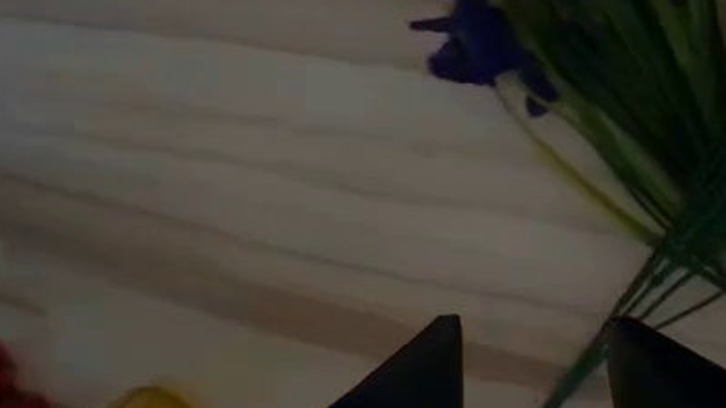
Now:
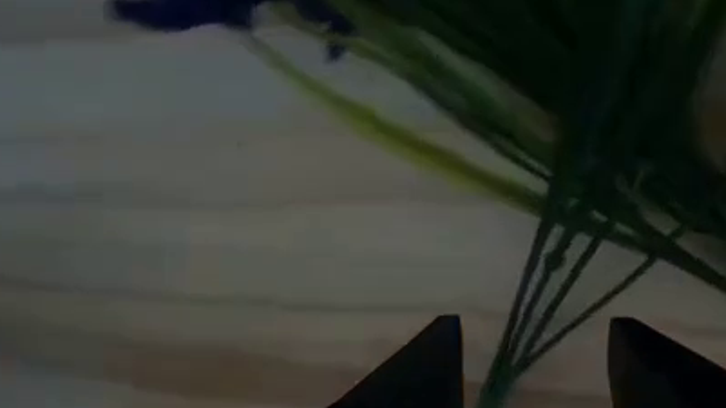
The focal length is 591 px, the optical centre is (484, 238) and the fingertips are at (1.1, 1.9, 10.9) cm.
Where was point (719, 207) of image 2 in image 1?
out of view
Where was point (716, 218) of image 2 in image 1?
out of view
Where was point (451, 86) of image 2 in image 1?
[617, 153]
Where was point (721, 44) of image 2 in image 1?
out of view
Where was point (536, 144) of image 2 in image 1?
[665, 202]
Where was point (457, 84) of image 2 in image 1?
[620, 152]
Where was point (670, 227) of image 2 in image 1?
out of view
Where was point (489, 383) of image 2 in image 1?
[575, 366]
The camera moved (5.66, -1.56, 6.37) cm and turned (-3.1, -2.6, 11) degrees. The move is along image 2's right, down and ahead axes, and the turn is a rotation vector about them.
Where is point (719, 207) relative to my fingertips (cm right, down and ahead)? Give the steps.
Match in image 1: out of view, so can't triangulate
Depth ≈ 13.8 cm
Right of the camera = (x - centre x) · depth / focal length = (719 - 484) · 13.8 / 591 = 5.5 cm
Down from the camera = (y - centre y) · depth / focal length = (207 - 238) · 13.8 / 591 = -0.7 cm
From the fingertips = (right, down, depth) - fingertips = (5.5, -0.7, 13.8) - (1.1, 1.9, 10.9) = (4.4, -2.6, 2.9) cm
Between the fingers? no
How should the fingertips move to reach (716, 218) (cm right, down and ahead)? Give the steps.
Match in image 1: out of view, so can't triangulate
Depth ≈ 14.0 cm
Right of the camera = (x - centre x) · depth / focal length = (716 - 484) · 14.0 / 591 = 5.5 cm
Down from the camera = (y - centre y) · depth / focal length = (218 - 238) · 14.0 / 591 = -0.5 cm
From the fingertips = (right, down, depth) - fingertips = (5.5, -0.5, 14.0) - (1.1, 1.9, 10.9) = (4.4, -2.4, 3.1) cm
Between the fingers? no
